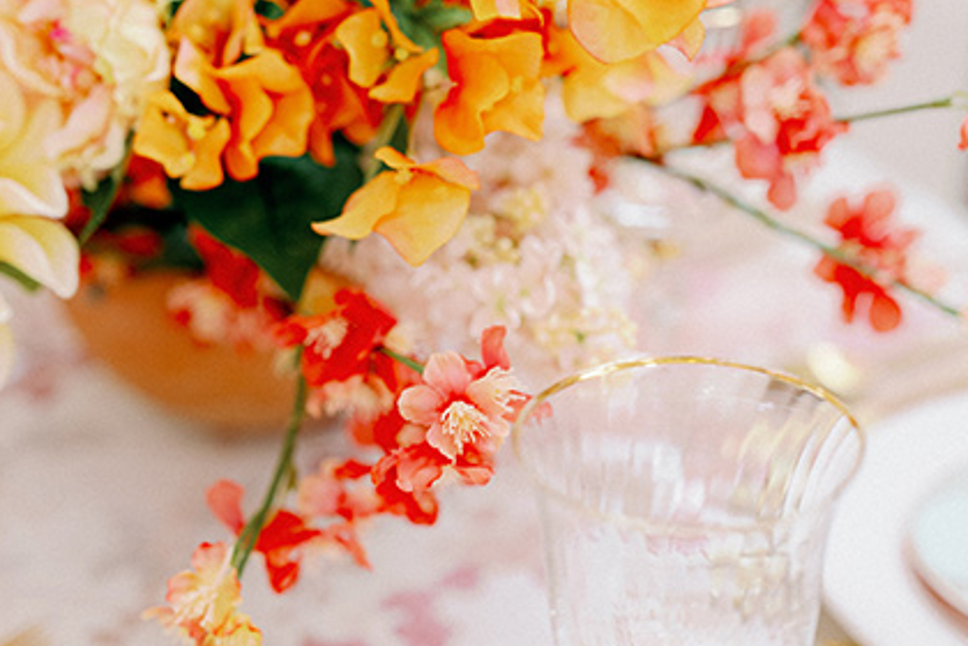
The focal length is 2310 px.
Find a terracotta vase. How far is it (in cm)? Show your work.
Location: (178, 358)
Endpoints: (74, 296), (284, 421)
Apparent size = sqrt((284 - 74)^2 + (421 - 296)^2) = 244 px
True size ≈ 8.7 cm
Depth = focal length * true size / apparent size = 2310 * 8.7 / 244 = 82.4 cm
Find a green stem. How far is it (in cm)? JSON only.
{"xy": [236, 561], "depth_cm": 62.8}
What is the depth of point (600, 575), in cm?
56.9
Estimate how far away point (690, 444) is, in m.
0.63
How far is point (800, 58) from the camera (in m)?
0.71
